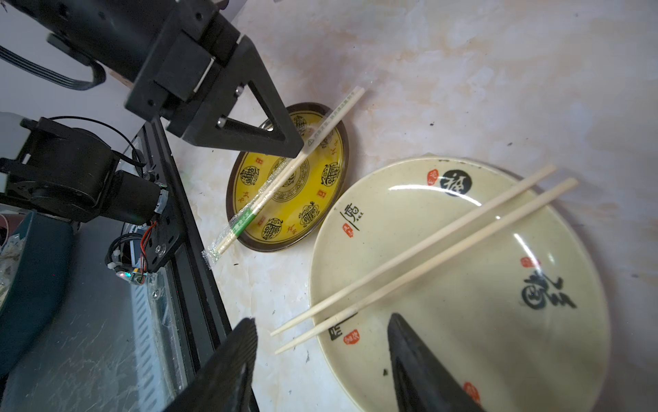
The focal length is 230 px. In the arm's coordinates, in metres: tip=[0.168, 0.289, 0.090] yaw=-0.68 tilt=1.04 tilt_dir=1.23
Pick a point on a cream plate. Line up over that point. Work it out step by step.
Cream plate: at (462, 339)
Spot straight below the gripper: (377, 330)
Gap right in the picture ≈ 0.048 m
Gap up in the picture ≈ -0.004 m
Picture right, in the arm's axes = (cos(yaw), sin(yaw)) = (cos(-0.68), sin(-0.68)) = (0.778, -0.629)
Picture up, in the arm's axes = (-sin(yaw), cos(yaw)) = (0.629, 0.778)
Move = gap right × picture right + gap up × picture up = 0.048 × (0.778, -0.629) + (-0.004) × (0.629, 0.778) = (0.035, -0.033) m
Target = tip + move = (0.168, 0.289) + (0.035, -0.033) = (0.203, 0.256) m
Length of the move = √(0.035² + (-0.033)²) = 0.048 m
Already lined up (within 0.02 m)? 0.048 ≥ 0.02, so no
